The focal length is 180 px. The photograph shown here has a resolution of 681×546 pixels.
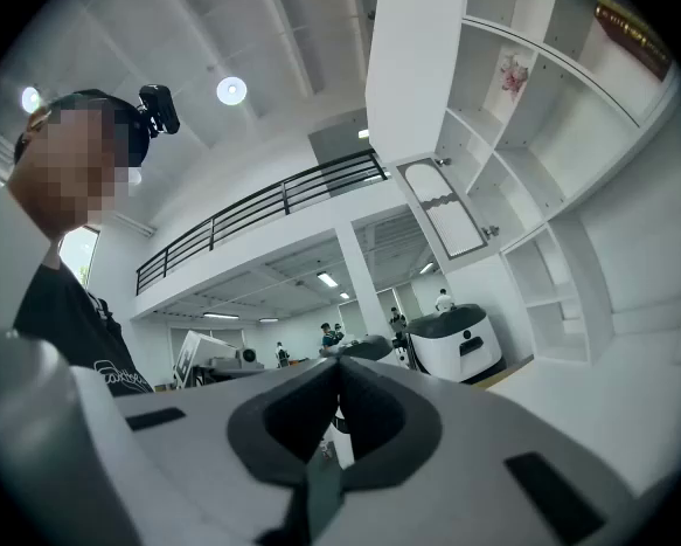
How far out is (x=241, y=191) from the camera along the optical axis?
10.099 feet

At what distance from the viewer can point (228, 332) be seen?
19.025 feet

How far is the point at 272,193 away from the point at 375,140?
188.0 cm

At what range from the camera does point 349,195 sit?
222.3 centimetres

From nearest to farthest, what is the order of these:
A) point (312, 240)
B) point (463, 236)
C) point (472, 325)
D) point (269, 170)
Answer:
1. point (463, 236)
2. point (472, 325)
3. point (312, 240)
4. point (269, 170)

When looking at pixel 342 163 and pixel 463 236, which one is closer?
pixel 463 236

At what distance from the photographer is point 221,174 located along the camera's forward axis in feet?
10.76

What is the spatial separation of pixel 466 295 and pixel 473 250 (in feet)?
3.17

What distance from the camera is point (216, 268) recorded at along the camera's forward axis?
243.2cm

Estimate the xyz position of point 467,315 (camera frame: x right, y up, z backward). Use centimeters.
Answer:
(77.7, -25.8, -92.9)

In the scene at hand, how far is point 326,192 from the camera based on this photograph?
103.14 inches

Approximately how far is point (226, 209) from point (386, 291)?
5336mm

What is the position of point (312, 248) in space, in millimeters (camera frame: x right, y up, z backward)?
(-500, 438, -3091)

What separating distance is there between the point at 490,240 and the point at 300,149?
3.73 metres

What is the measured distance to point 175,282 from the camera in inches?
103.20

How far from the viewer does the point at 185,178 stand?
140.04 inches

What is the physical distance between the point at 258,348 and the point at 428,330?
21.360 feet

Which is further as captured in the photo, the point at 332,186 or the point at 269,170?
the point at 269,170

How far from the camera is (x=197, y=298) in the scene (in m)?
3.48

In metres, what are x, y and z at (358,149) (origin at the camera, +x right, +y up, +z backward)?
(0.415, 2.885, -3.596)

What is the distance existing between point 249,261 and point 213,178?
2866mm

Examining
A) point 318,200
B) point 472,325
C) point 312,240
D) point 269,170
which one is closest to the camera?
point 472,325
